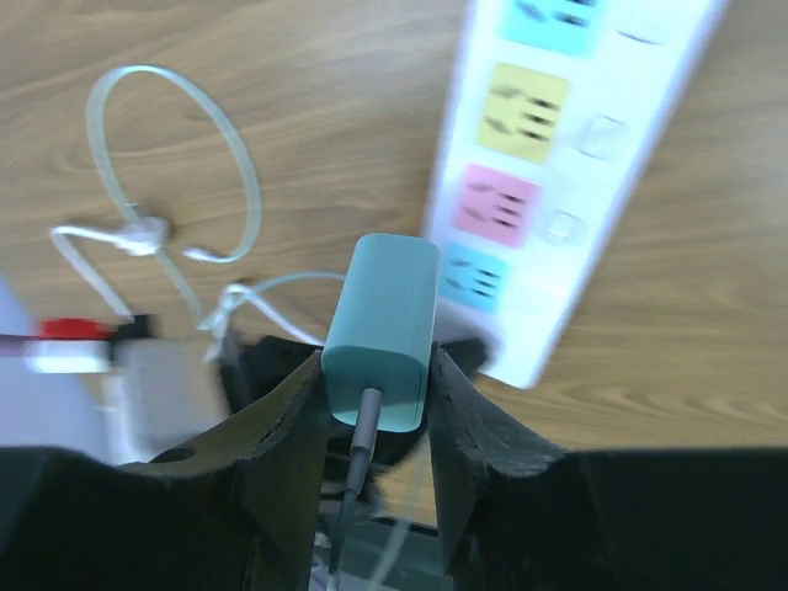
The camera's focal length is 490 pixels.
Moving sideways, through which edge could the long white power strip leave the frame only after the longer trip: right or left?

Left.

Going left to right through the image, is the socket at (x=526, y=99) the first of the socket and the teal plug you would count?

No.

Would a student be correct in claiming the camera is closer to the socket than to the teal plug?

No.

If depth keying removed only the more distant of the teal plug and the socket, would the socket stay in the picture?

No.

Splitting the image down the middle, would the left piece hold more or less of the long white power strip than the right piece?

Less.

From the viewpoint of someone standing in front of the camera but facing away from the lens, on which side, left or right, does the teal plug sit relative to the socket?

Left.

